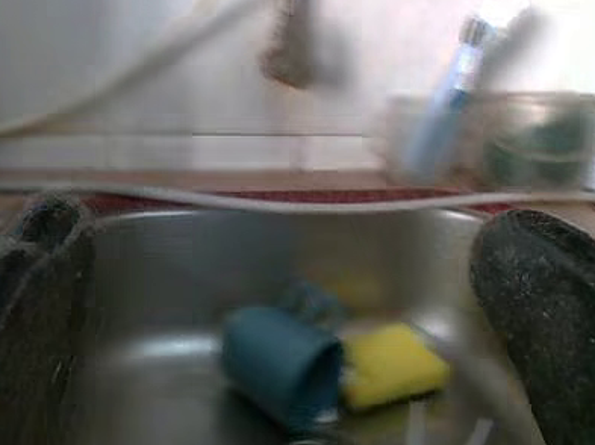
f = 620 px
Between the blue cup at pixel (283, 362) and the yellow sponge at pixel (392, 365), the object deeper in the scene is the yellow sponge.
The surface at (288, 188) lies at roughly 591 mm from the camera.
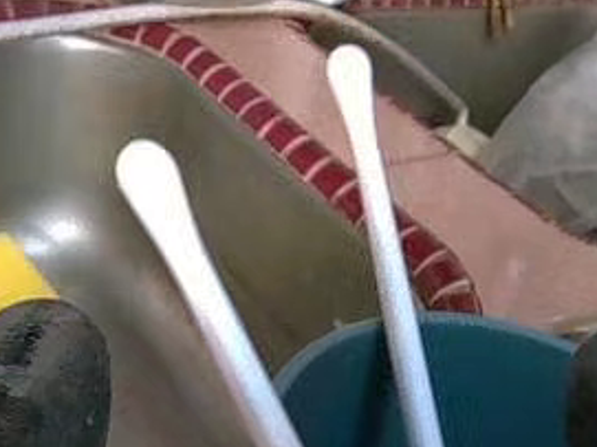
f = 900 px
Between the surface at (247, 122) and the surface at (507, 302), the object deeper in the scene is the surface at (247, 122).
The surface at (468, 384) lies at roughly 171 mm from the camera.
